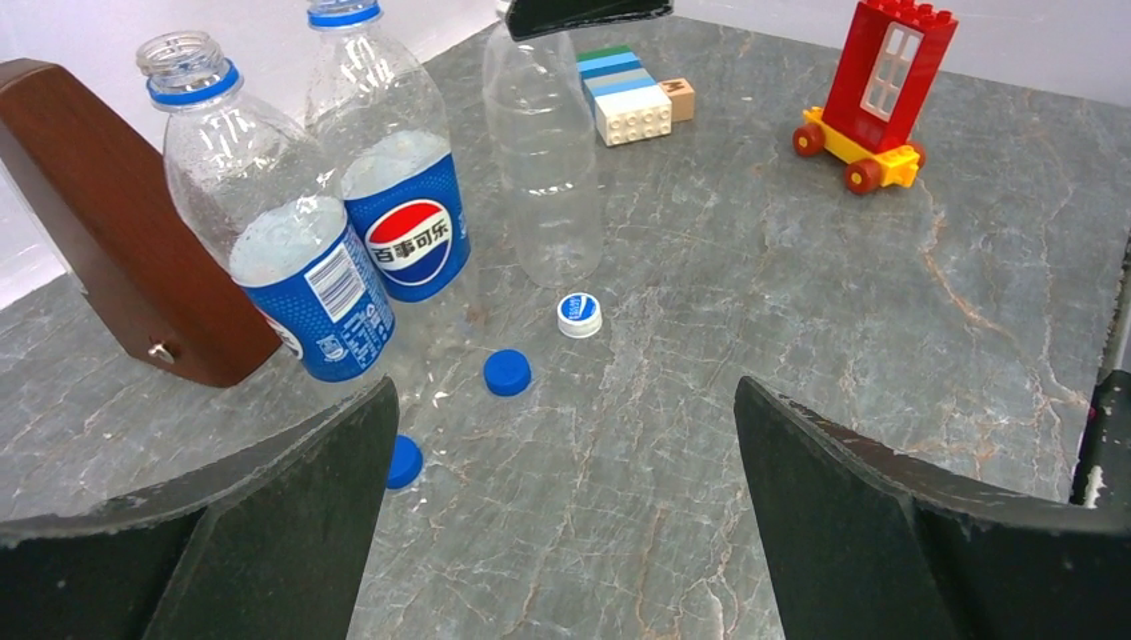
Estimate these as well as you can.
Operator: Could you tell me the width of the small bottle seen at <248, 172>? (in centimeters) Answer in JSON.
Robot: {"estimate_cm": 6.3}
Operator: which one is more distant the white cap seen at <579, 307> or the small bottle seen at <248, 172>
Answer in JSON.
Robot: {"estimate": "white cap"}
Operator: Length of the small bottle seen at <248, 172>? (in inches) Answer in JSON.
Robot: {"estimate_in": 6.5}
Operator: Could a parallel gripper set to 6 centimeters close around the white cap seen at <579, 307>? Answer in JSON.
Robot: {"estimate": true}
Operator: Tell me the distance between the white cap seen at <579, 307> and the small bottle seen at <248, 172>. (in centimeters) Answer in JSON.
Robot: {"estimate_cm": 22.1}
